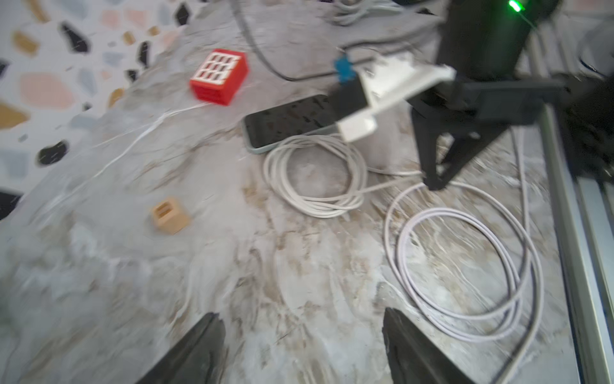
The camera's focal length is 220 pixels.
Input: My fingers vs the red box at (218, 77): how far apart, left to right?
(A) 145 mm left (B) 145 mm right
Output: A
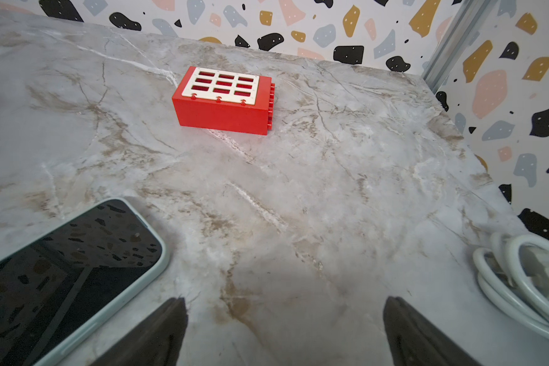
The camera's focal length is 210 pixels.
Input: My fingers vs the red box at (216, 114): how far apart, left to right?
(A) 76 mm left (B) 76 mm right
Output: A
